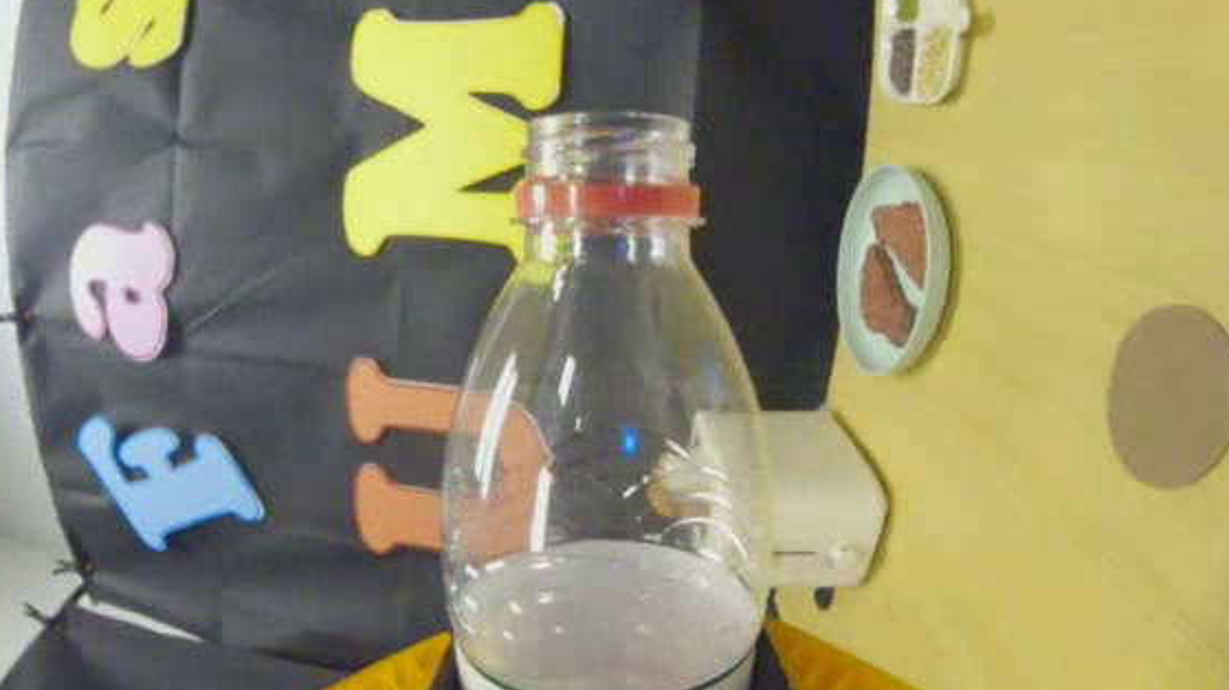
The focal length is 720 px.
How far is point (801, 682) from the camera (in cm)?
11.0
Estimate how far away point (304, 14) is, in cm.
82.4
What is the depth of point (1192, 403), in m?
0.263
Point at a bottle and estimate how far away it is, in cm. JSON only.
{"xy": [605, 521], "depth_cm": 10.5}
